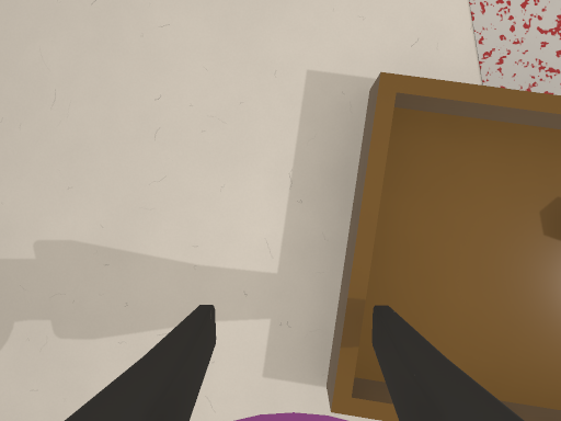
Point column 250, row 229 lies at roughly 17 cm from the camera.
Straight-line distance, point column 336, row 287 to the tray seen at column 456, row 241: 5 cm.
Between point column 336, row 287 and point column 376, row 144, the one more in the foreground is point column 376, row 144.
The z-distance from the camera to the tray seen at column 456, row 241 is 16 cm.
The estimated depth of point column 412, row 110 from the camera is 16 cm.
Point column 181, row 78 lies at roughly 17 cm from the camera.
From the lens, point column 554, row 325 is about 16 cm away.
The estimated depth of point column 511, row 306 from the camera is 16 cm.
